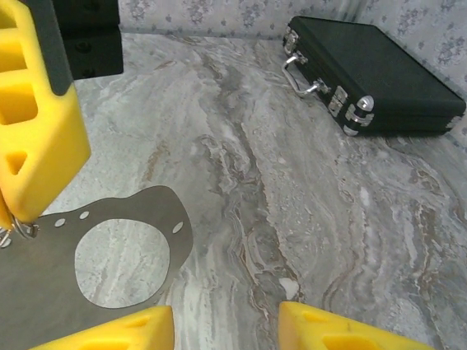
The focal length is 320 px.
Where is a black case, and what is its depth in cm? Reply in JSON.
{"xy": [375, 90], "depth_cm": 46.2}
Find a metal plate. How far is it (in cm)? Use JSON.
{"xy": [23, 301], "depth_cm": 24.8}
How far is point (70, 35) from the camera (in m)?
0.132
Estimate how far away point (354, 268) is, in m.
0.330
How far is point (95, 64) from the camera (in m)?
0.147
